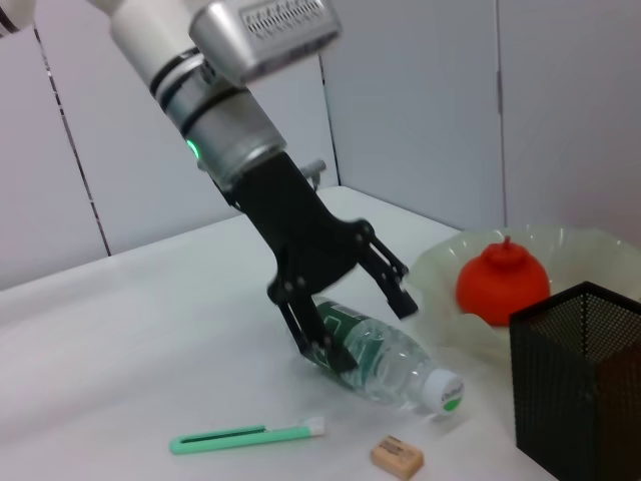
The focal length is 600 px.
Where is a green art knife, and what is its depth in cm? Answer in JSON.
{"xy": [244, 438], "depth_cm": 48.1}
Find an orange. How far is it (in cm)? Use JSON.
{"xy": [499, 285], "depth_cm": 57.1}
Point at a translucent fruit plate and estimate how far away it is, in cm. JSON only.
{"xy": [592, 257], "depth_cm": 60.5}
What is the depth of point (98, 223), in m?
0.913
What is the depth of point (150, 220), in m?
0.948
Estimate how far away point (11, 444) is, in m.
0.532
